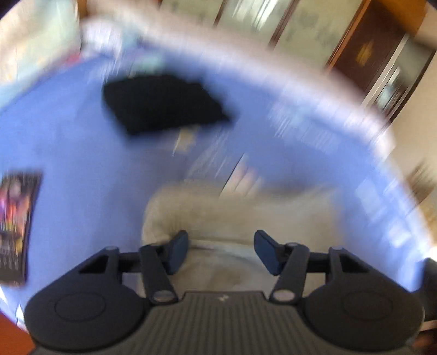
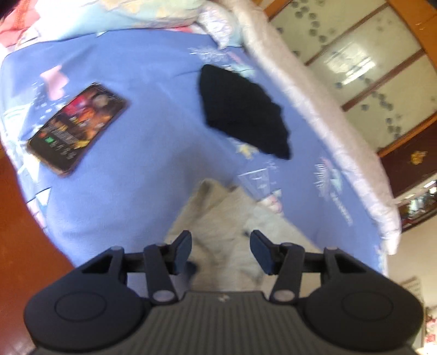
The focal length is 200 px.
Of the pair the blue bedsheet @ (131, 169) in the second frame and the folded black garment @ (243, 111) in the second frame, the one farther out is the folded black garment.
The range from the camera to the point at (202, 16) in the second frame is 59 centimeters.
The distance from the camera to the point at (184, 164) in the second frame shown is 30 centimeters.
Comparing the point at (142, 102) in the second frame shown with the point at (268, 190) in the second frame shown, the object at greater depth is the point at (268, 190) in the second frame shown.
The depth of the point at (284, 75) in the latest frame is 77 centimeters.
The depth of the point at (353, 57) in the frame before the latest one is 168 centimeters.
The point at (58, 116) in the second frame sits 19 centimeters from the camera.
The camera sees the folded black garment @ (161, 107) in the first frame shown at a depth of 33 centimeters.
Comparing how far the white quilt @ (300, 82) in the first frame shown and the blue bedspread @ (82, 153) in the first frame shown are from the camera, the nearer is the blue bedspread.
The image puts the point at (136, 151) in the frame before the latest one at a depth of 29 centimeters.
